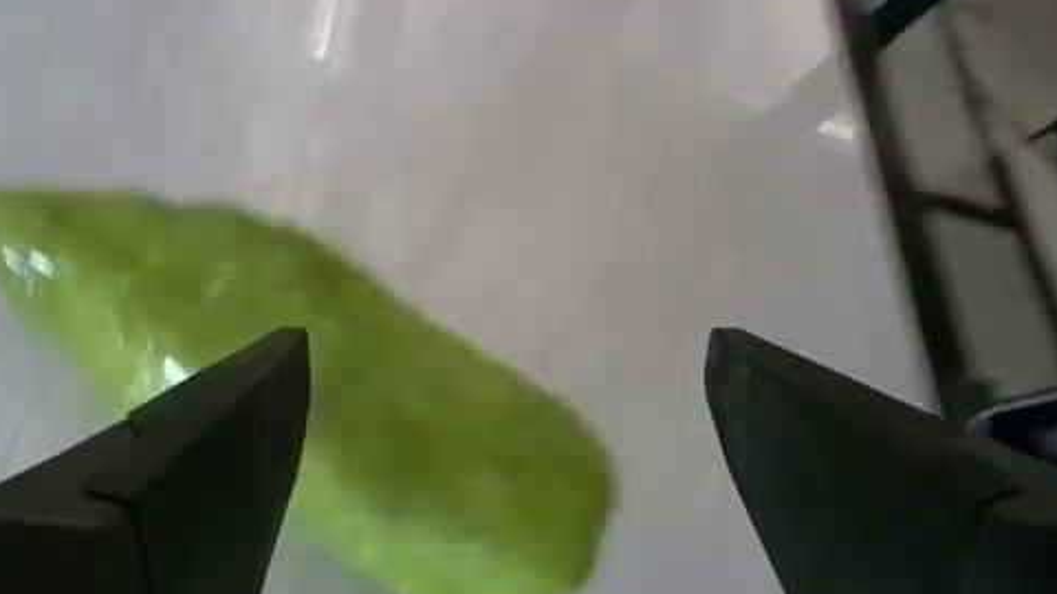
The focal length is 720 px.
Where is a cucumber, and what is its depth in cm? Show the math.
Position in the image: (454, 487)
Opposite edges: (9, 189), (588, 571)
Span in the image = sqrt((588 - 9)^2 + (571 - 189)^2) = 694 px
True span: about 11.8 cm
Depth = focal length * true span / span in the image = 720 * 11.8 / 694 = 12.2 cm
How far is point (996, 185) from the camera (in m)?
1.75
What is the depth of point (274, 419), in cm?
8.9
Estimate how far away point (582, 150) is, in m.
0.22
